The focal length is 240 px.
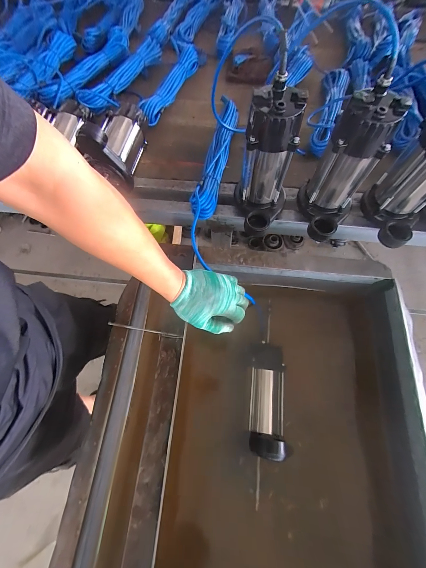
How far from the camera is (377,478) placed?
0.451m

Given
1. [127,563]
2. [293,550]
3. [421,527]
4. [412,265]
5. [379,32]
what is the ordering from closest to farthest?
[127,563] < [421,527] < [293,550] < [379,32] < [412,265]

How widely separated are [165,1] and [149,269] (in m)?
1.281

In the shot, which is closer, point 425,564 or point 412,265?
point 425,564

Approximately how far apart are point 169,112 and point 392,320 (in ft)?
2.781

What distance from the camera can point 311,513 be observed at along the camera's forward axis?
48.4 centimetres

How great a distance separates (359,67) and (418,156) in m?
0.546

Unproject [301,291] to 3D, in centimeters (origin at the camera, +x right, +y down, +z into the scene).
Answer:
(23.0, 2.0, 61.3)

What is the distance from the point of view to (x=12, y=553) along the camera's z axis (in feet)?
3.024

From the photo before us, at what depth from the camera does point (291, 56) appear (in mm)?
727

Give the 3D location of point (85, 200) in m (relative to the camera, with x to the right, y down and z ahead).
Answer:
(-0.133, -0.087, 0.246)

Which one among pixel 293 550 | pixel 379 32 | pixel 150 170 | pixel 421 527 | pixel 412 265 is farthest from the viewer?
pixel 412 265

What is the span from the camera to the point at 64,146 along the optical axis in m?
0.223

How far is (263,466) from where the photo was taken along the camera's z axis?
0.536m

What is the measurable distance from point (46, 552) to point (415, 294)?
6.621 feet

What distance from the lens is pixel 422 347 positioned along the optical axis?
1.174 meters

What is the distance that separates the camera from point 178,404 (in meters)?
0.695

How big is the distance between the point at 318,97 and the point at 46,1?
4.018 feet

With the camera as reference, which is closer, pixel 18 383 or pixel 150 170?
pixel 18 383

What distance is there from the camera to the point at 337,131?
400mm

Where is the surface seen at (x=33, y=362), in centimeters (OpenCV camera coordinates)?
(-27.6, 12.1, 36.4)

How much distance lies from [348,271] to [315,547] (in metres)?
0.555

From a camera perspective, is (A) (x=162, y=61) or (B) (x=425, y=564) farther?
(A) (x=162, y=61)
